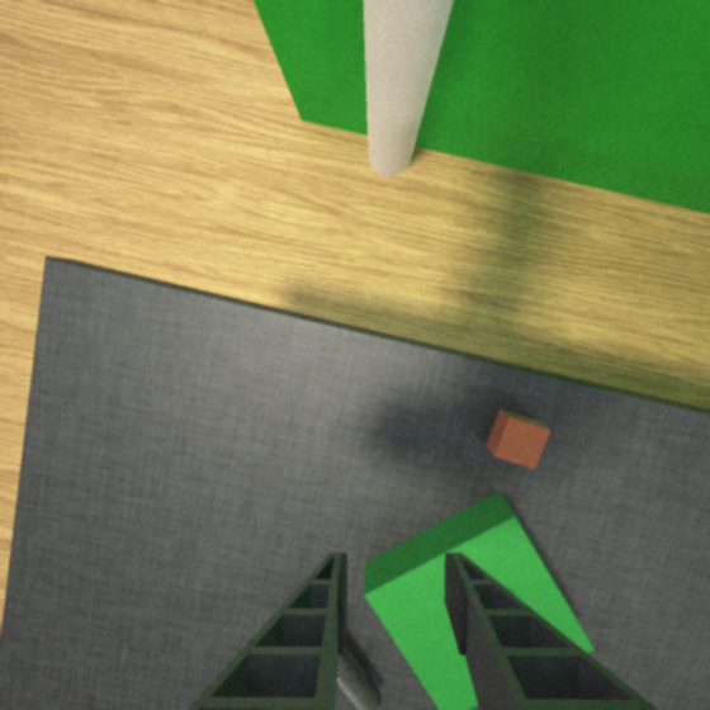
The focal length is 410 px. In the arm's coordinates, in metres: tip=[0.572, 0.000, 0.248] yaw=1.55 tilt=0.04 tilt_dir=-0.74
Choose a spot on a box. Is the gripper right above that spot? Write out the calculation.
Box: at (419, 592)
Where the gripper would land: (383, 424)
Error right in the picture ≈ 0.022 m
Error up in the picture ≈ -0.100 m
Picture right, in the arm's axes = (cos(yaw), sin(yaw)) = (cos(1.55), sin(1.55)) = (0.021, 1.000)
Picture up, in the arm's axes = (-sin(yaw), cos(yaw)) = (-1.000, 0.021)
Move = error right × picture right + error up × picture up = 0.022 × (0.021, 1.000) + (-0.100) × (-1.000, 0.021) = (0.100, 0.020) m
Target = tip + move = (0.572, 0.000) + (0.100, 0.020) = (0.672, 0.020) m
Length of the move = √(0.100² + 0.020²) = 0.102 m
Lined up (within 0.02 m)? 0.102 ≥ 0.02, so no
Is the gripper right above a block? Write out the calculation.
Block: at (517, 439)
Where the gripper would land: (383, 424)
Error right in the picture ≈ 0.084 m
Error up in the picture ≈ -0.003 m
Picture right, in the arm's axes = (cos(yaw), sin(yaw)) = (cos(1.55), sin(1.55)) = (0.021, 1.000)
Picture up, in the arm's axes = (-sin(yaw), cos(yaw)) = (-1.000, 0.021)
Move = error right × picture right + error up × picture up = 0.084 × (0.021, 1.000) + (-0.003) × (-1.000, 0.021) = (0.005, 0.084) m
Target = tip + move = (0.572, 0.000) + (0.005, 0.084) = (0.577, 0.084) m
Length of the move = √(0.005² + 0.084²) = 0.084 m
Lined up (within 0.02 m)? 0.084 ≥ 0.02, so no
